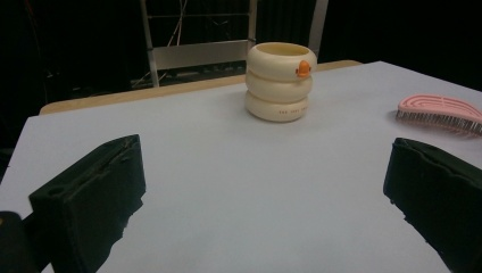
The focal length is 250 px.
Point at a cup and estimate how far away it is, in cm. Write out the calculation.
Position in the image: (280, 82)
Edge pixels: (246, 78), (311, 86)
Size in the image = √((311 - 246)² + (86 - 78)²) = 65 px
True size ≈ 9.6 cm
Depth = focal length · true size / size in the image = 250 · 9.6 / 65 = 36.9 cm
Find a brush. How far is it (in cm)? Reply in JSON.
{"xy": [440, 110], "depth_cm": 36.2}
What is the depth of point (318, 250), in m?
0.20
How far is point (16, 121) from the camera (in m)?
1.14
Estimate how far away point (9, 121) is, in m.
1.12
